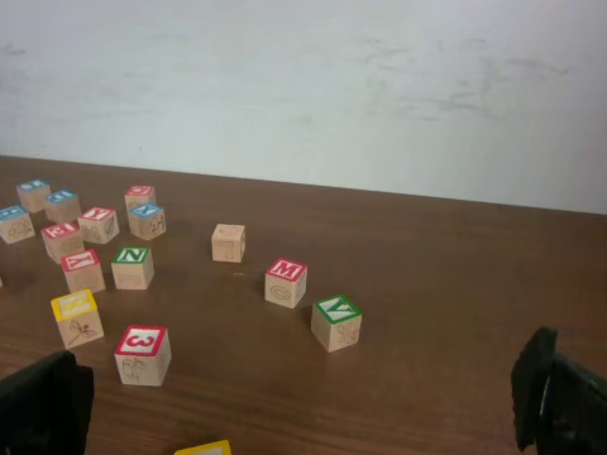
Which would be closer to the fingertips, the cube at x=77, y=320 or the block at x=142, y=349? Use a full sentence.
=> Of the cube at x=77, y=320 and the block at x=142, y=349, the one with less distance to the fingertips is the block.
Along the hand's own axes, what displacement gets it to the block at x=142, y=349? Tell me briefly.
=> It's 9.9 cm left, 12.8 cm down and 15.5 cm forward.
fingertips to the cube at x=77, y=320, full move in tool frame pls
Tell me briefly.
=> You'd move 16.1 cm left, 13.0 cm down and 18.9 cm forward.
